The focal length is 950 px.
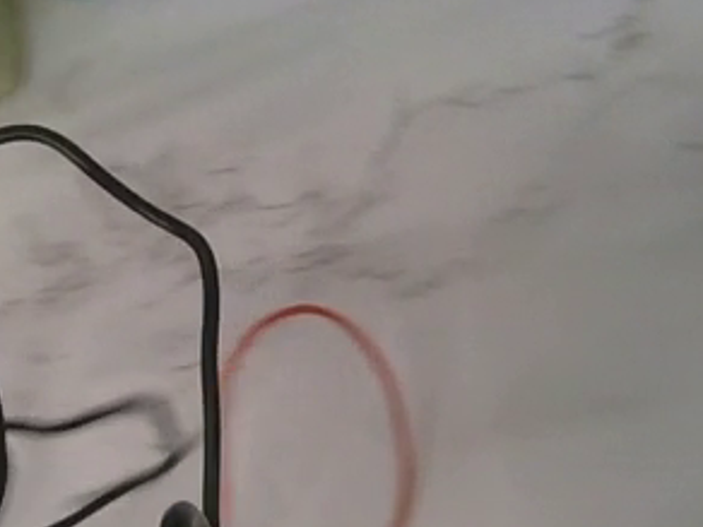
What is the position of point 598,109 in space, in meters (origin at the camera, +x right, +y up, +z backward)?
(0.050, 0.031, -0.208)

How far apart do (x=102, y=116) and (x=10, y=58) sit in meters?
0.04

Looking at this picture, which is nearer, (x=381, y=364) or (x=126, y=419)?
(x=381, y=364)

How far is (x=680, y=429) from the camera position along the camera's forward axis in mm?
185

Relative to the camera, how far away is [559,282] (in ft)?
0.66

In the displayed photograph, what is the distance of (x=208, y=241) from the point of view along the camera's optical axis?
0.24 m

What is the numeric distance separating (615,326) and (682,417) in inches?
0.84

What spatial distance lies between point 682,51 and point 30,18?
0.18 m

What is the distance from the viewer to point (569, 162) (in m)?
0.21

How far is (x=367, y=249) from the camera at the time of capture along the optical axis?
0.22 metres

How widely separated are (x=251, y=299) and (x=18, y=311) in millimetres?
75

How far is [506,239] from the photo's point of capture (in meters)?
0.21

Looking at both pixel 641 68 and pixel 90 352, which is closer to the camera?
pixel 641 68

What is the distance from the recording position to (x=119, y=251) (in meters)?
0.25

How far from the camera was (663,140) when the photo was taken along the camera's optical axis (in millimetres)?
201

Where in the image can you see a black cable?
(210, 354)

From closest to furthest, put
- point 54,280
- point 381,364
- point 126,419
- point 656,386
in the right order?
point 656,386, point 381,364, point 126,419, point 54,280

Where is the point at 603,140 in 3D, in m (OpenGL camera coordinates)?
(0.050, 0.025, -0.206)
